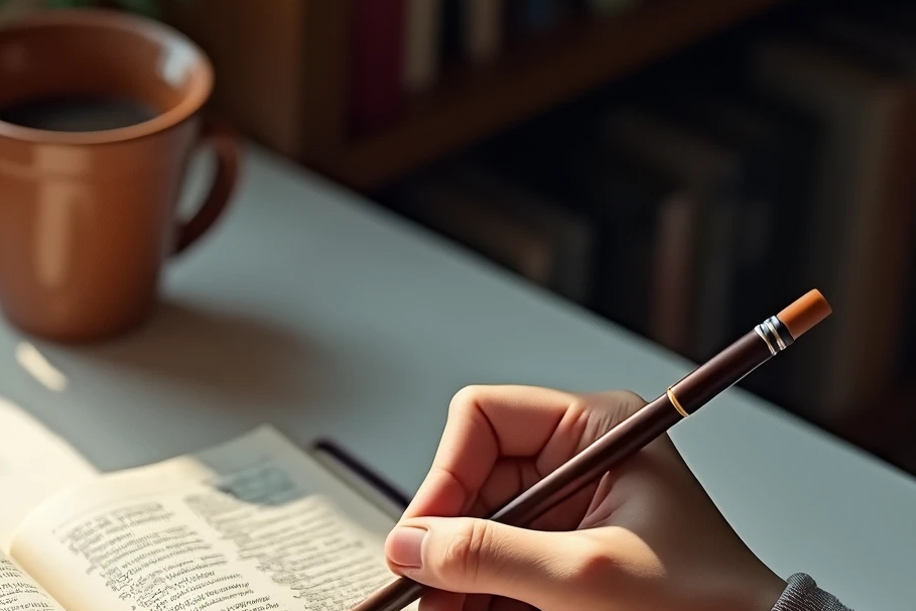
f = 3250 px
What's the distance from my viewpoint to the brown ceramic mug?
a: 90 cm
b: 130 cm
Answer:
a
